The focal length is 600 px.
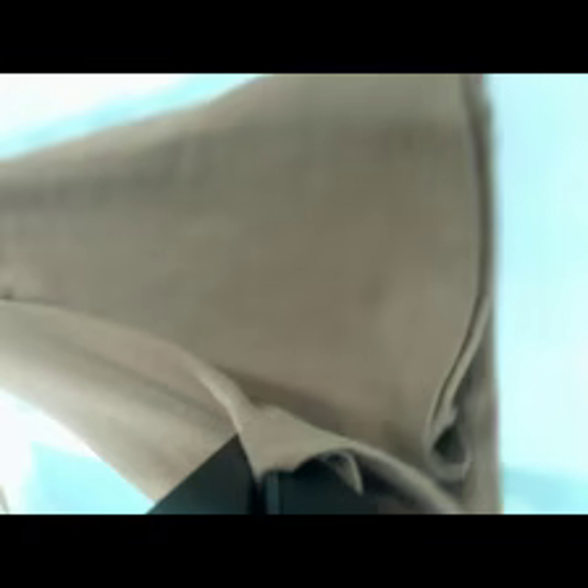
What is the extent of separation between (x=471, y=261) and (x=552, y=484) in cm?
7.7

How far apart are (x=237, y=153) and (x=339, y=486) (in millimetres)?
132

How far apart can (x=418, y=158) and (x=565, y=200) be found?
1.77 inches

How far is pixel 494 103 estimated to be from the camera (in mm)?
173

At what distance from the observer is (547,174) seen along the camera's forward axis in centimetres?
17.1

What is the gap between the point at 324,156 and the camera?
0.676 feet

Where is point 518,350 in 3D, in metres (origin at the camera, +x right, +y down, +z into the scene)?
(0.083, 0.007, 0.190)

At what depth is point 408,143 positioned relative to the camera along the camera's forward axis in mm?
191

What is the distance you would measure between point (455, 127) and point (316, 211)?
53 mm

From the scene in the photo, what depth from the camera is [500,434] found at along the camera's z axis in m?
0.20

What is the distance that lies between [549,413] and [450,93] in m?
0.10

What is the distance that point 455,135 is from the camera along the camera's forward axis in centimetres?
18.2

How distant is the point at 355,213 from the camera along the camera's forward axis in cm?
20.6

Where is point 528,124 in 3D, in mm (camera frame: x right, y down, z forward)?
(77, -57, 169)

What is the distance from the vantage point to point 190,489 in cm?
14.0

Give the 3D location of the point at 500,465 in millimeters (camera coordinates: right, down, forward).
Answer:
(84, 48, 206)

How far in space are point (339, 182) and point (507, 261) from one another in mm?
61

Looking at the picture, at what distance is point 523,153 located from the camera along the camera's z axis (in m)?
0.17
